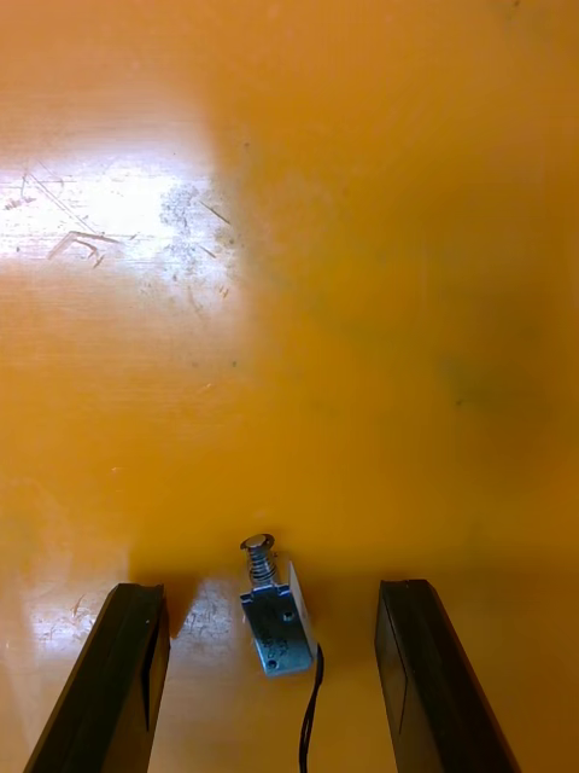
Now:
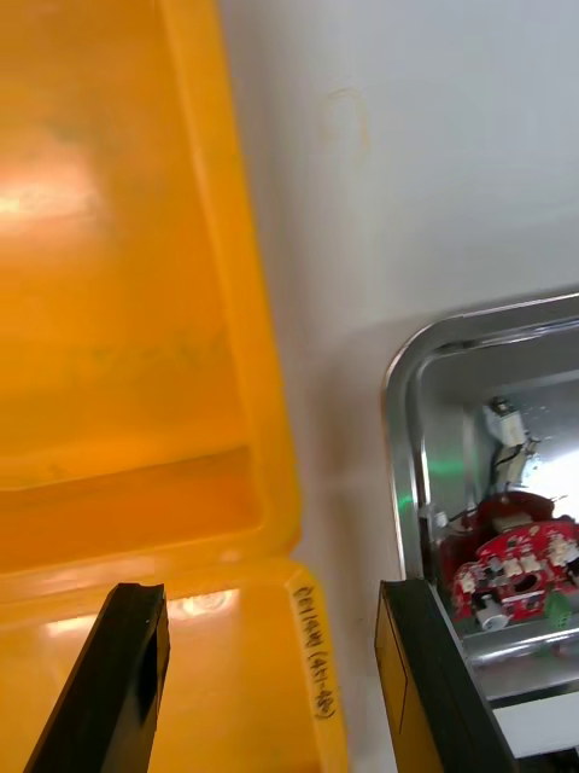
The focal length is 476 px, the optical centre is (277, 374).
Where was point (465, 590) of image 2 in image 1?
out of view
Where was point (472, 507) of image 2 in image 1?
out of view
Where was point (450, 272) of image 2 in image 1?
out of view
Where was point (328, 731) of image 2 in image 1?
out of view
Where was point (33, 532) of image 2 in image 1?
out of view
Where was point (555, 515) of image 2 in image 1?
out of view
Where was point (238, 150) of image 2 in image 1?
out of view
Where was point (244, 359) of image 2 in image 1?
out of view
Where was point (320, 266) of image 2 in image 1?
out of view
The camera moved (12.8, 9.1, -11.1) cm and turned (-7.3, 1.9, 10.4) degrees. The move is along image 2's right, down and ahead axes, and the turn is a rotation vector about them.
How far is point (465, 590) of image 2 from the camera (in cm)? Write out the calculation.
Match in image 1: out of view, so can't triangulate
Depth ≈ 28.4 cm
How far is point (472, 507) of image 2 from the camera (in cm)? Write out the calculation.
Match in image 1: out of view, so can't triangulate
Depth ≈ 28.4 cm
